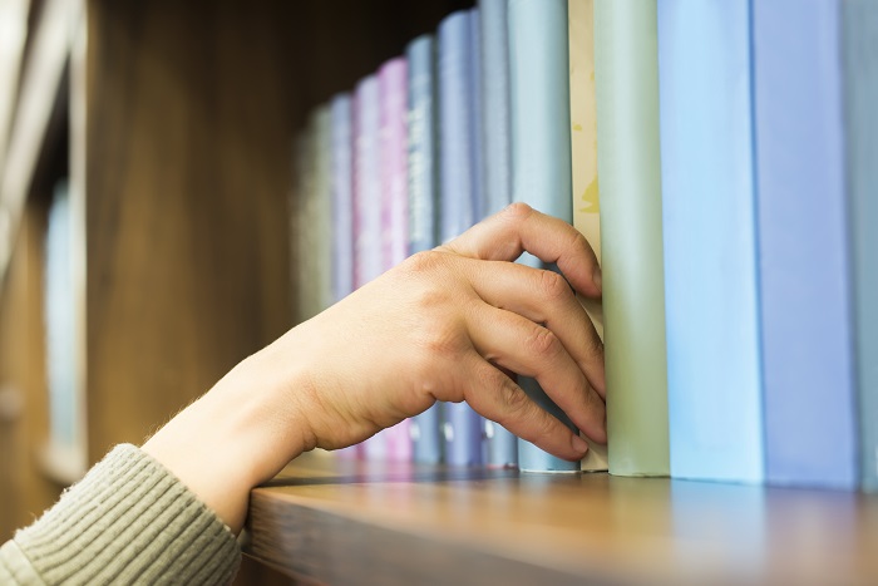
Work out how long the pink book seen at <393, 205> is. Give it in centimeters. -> That's around 23.3 centimetres.
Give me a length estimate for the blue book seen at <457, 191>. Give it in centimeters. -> Looks like 23.7 centimetres.
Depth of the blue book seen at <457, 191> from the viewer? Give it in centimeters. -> Roughly 75.2 centimetres from the viewpoint.
